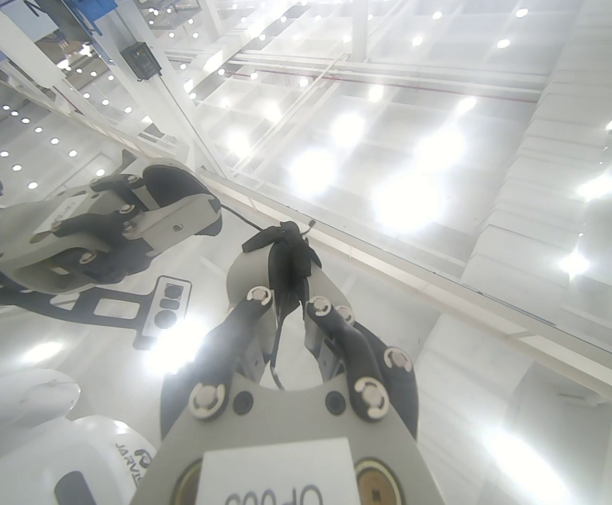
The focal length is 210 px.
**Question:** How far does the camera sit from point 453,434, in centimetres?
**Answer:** 376.7 centimetres

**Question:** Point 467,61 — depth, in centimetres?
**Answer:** 433.6 centimetres

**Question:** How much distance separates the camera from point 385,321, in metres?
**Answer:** 4.696 metres

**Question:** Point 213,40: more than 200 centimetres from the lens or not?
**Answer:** yes

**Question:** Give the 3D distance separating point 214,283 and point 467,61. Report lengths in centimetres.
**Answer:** 709.4 centimetres

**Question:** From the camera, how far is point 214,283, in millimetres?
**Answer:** 4915 millimetres

